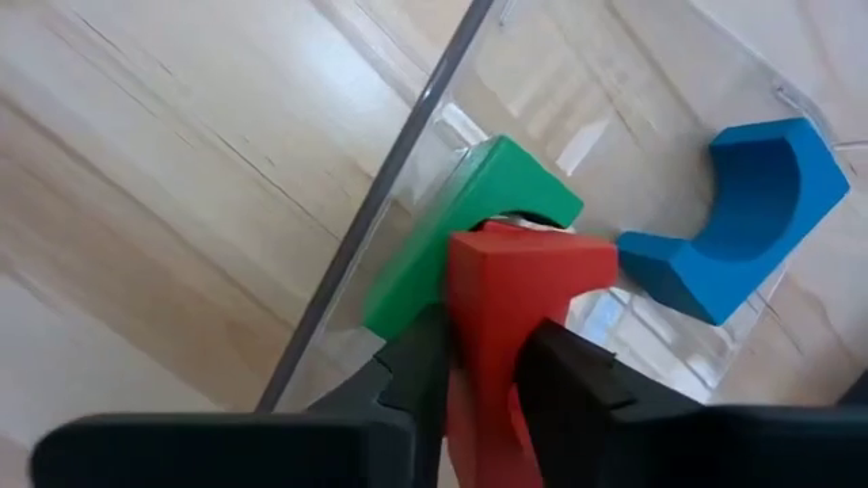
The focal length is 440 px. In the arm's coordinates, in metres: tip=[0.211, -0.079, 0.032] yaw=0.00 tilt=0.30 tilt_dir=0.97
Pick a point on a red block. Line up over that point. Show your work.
Red block: at (509, 326)
Spot straight below the gripper: (486, 320)
Offset right in the picture ≈ -0.001 m
Offset up in the picture ≈ 0.005 m
Picture right, in the arm's axes = (cos(yaw), sin(yaw)) = (cos(0.00), sin(0.00)) = (1.000, 0.000)
Picture up, in the arm's axes = (-sin(yaw), cos(yaw)) = (0.000, 1.000)
Move = offset right × picture right + offset up × picture up = -0.001 × (1.000, 0.000) + 0.005 × (0.000, 1.000) = (-0.001, 0.005) m
Goal = tip + move = (0.211, -0.079) + (-0.001, 0.005) = (0.210, -0.074) m
Distance to move = √((-0.001)² + 0.005²) = 0.005 m
Lined up to begin with (within 0.02 m)? 0.005 < 0.02, so yes
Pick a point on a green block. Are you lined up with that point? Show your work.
Green block: at (468, 193)
Spot straight below the gripper: (486, 320)
Offset right in the picture ≈ -0.003 m
Offset up in the picture ≈ 0.032 m
Picture right, in the arm's axes = (cos(yaw), sin(yaw)) = (cos(0.00), sin(0.00)) = (1.000, 0.000)
Picture up, in the arm's axes = (-sin(yaw), cos(yaw)) = (0.000, 1.000)
Move = offset right × picture right + offset up × picture up = -0.003 × (1.000, 0.000) + 0.032 × (0.000, 1.000) = (-0.003, 0.032) m
Goal = tip + move = (0.211, -0.079) + (-0.003, 0.032) = (0.208, -0.047) m
Distance to move = √((-0.003)² + 0.032²) = 0.032 m
Lined up (within 0.02 m)? 0.032 ≥ 0.02, so no
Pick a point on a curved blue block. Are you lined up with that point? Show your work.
Curved blue block: at (739, 217)
Spot straight below the gripper: (486, 320)
Offset right in the picture ≈ 0.098 m
Offset up in the picture ≈ 0.024 m
Picture right, in the arm's axes = (cos(yaw), sin(yaw)) = (cos(0.00), sin(0.00)) = (1.000, 0.000)
Picture up, in the arm's axes = (-sin(yaw), cos(yaw)) = (0.000, 1.000)
Move = offset right × picture right + offset up × picture up = 0.098 × (1.000, 0.000) + 0.024 × (0.000, 1.000) = (0.098, 0.024) m
Goal = tip + move = (0.211, -0.079) + (0.098, 0.024) = (0.309, -0.055) m
Distance to move = √(0.098² + 0.024²) = 0.101 m
Lined up (within 0.02 m)? 0.101 ≥ 0.02, so no
